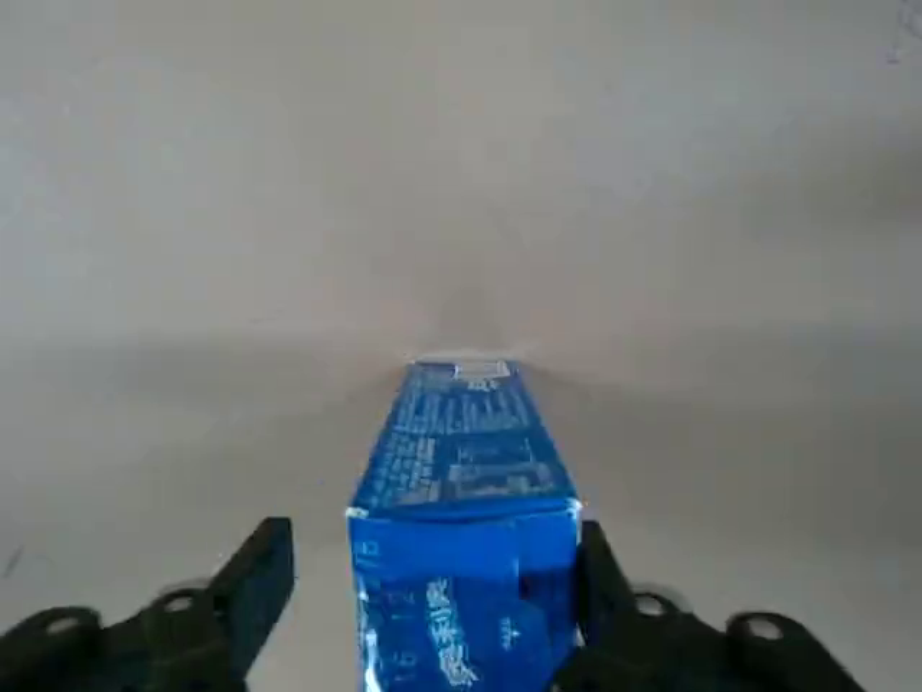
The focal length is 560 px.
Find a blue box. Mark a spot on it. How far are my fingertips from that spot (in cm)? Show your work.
Where the fingertips would meet: pixel (433, 535), depth ≈ 15.6 cm
Blue box: pixel (463, 515), depth ≈ 12.0 cm
Ahead = object depth − fingertip depth = 12.0 − 15.6 = -3.6 cm
Right of the fingertips ≈ 0.8 cm
Down from the fingertips ≈ -1.6 cm
Total distance = √(ahead² + right² + down²) = √((-3.6)² + 0.8² + (-1.6)²) = 4.0 cm
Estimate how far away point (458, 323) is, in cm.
28.6
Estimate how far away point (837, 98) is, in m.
0.269
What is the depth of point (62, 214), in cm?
27.2
